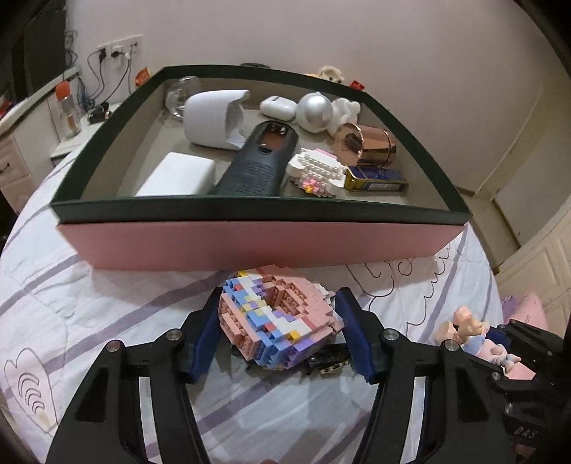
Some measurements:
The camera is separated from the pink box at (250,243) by 103 millimetres.
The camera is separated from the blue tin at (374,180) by 183 millimetres.
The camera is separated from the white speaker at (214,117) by 152 millimetres.
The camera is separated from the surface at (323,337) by 84 millimetres.
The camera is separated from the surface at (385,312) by 130 millimetres.
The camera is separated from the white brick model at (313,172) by 151 millimetres.
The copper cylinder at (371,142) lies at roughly 178 millimetres from the camera.
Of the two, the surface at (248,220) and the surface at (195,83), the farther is the surface at (195,83).
